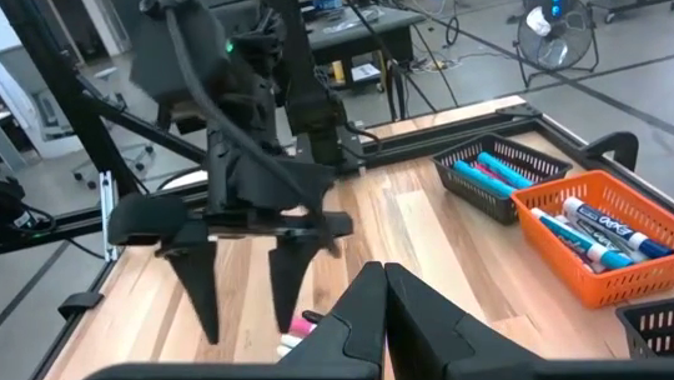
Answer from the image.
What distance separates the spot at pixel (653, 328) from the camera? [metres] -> 0.308 metres
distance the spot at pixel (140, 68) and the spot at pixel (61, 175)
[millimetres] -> 3970 millimetres
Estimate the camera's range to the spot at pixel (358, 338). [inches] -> 2.5 inches
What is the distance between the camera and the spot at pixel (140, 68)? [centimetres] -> 25.2 centimetres
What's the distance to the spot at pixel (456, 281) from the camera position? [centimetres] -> 44.1 centimetres
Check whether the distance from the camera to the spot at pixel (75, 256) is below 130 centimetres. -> no
